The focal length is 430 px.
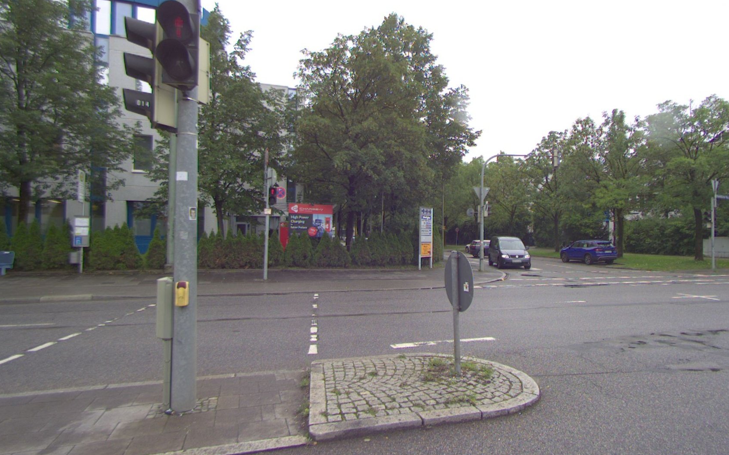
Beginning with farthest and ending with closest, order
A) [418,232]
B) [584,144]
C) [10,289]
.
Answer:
[584,144], [418,232], [10,289]

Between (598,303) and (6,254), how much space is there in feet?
60.5

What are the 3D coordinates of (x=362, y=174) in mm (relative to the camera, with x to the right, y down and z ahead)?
(-64, -2356, 19988)

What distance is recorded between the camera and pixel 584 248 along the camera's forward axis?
29.4 metres

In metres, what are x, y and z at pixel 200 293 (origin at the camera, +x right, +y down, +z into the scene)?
(-4.44, 1.72, 11.80)

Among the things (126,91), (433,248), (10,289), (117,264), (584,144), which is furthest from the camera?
(584,144)

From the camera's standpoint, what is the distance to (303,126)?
638 inches

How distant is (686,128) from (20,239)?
3358 cm

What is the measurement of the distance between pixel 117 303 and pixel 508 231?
59.9 meters

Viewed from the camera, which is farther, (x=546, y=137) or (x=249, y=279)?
(x=546, y=137)

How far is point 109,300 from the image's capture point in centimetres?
1043

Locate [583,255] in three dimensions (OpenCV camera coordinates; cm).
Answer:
(1559, 195, 2962)

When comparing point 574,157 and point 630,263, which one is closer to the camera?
point 630,263

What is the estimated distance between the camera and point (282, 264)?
58.2 feet

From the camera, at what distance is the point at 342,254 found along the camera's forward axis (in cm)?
1838

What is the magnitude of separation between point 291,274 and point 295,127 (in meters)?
5.38

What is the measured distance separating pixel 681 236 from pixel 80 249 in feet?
144

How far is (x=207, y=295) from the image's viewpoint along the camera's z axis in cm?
1137

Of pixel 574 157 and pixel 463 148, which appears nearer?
pixel 463 148

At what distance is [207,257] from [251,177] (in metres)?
3.44

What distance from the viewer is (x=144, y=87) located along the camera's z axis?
3.54 m

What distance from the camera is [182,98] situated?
12.0ft

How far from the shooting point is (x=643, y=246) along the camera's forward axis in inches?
1604
